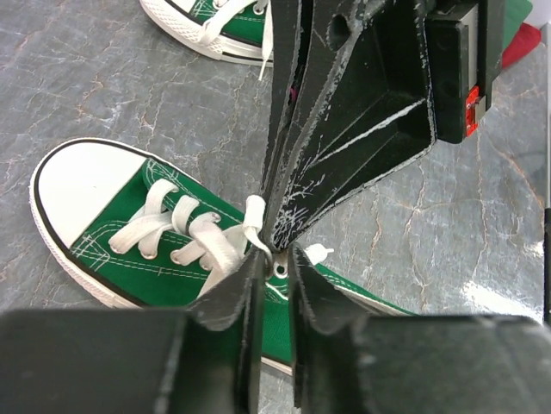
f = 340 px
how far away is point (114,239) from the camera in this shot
0.180 m.
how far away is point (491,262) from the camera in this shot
0.302 m.
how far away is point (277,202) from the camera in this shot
0.125 m.
